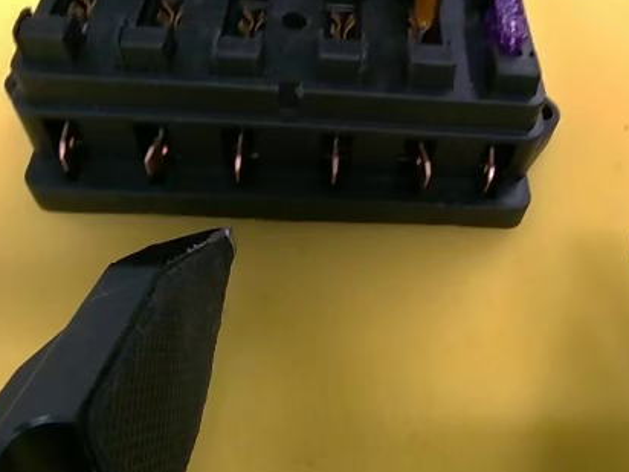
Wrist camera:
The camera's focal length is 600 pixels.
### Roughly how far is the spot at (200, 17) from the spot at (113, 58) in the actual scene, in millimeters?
17

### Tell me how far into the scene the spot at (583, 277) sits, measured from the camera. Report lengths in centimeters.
10.6

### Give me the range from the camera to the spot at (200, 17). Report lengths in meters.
0.106

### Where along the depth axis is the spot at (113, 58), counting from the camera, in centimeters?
10.0

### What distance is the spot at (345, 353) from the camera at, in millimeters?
101

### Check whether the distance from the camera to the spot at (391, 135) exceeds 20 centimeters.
no

